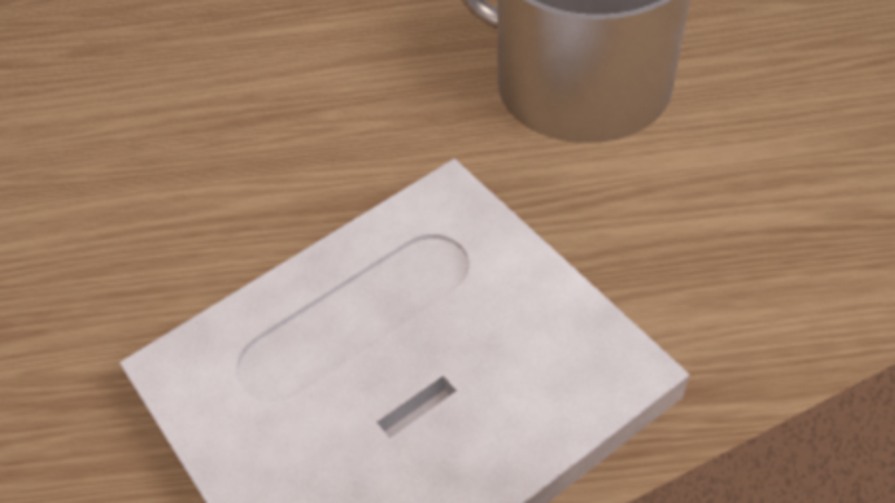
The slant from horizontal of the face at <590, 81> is 90°.
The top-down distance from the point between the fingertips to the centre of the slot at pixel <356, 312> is 201 mm.
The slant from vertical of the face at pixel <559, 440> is 90°.
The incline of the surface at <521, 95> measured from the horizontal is 90°.
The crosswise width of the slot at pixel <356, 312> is 34 mm.
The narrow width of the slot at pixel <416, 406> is 9 mm.
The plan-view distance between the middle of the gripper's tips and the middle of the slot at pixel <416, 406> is 153 mm.
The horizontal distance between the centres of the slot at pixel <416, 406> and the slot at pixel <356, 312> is 51 mm.
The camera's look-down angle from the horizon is 53°.
